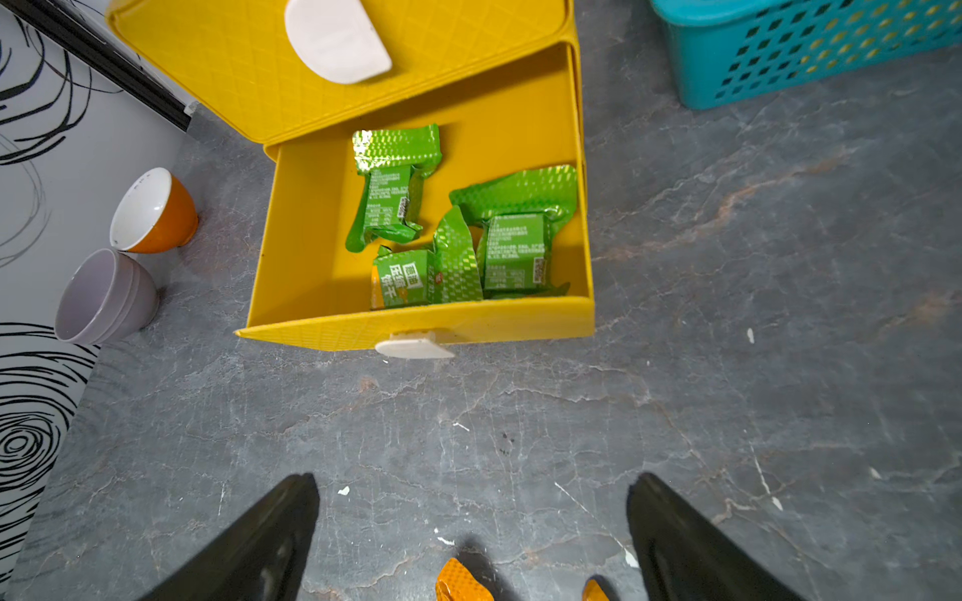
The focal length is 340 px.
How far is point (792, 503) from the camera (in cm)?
18.6
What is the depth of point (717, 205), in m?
0.24
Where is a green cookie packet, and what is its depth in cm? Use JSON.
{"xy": [396, 155], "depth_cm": 23.9}
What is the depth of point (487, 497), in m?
0.24
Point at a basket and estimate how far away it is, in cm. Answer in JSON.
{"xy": [749, 48], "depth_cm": 20.8}
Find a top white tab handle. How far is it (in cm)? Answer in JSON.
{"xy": [332, 34], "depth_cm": 13.7}
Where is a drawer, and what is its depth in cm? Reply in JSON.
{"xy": [505, 115], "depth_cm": 22.8}
